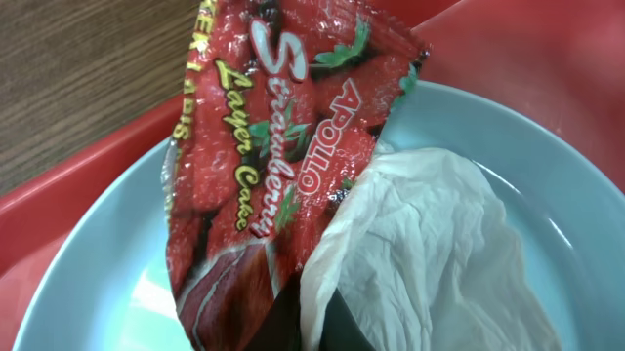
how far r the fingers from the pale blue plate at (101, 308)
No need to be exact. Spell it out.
Six centimetres.
